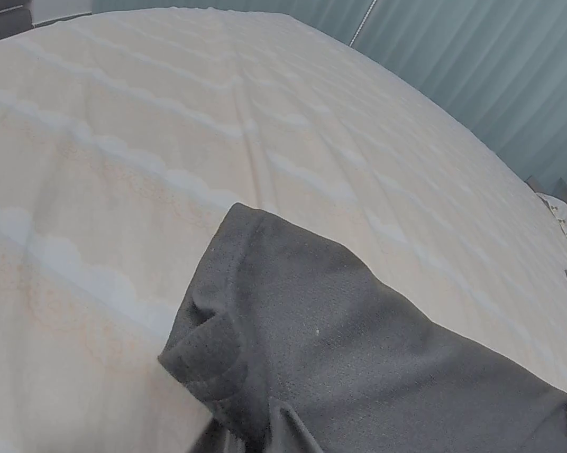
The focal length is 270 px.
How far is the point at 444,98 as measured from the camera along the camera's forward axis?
1.28 m

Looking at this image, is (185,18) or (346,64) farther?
(346,64)

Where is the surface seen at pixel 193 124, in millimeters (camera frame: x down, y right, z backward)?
(-75, -63, -188)

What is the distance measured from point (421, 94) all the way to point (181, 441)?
124.6cm

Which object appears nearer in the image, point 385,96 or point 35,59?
point 35,59

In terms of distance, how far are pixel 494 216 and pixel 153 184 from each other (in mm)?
492

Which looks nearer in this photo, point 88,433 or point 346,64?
point 88,433

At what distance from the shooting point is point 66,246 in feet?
0.30

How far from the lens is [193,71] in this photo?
25.3 centimetres

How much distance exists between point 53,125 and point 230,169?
4.68 inches

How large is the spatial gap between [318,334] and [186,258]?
0.220 ft

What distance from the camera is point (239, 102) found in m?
0.24

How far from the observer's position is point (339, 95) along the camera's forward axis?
1.292ft

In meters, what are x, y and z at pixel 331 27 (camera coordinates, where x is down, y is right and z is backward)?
(-0.988, 0.255, -1.224)

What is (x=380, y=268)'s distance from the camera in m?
0.17

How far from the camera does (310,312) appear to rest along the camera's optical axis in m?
0.12

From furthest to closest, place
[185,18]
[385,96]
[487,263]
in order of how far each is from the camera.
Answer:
[385,96], [185,18], [487,263]

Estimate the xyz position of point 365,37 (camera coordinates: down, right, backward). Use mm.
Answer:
(-935, 415, -1217)

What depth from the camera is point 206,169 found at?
0.16 meters

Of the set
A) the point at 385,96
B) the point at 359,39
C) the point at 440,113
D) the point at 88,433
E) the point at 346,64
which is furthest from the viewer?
the point at 359,39

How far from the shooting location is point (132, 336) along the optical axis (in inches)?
3.25

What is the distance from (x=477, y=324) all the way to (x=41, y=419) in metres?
0.28

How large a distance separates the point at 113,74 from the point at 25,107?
0.09 meters
